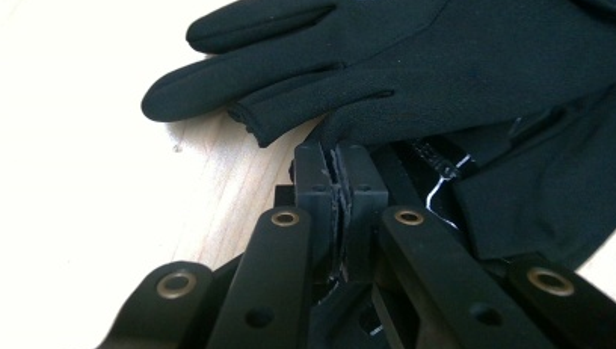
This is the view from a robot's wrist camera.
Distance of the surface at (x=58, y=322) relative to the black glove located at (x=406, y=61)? 17.2 centimeters.
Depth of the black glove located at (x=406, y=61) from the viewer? 12.5 centimeters.
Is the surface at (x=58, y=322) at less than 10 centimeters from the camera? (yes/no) No.
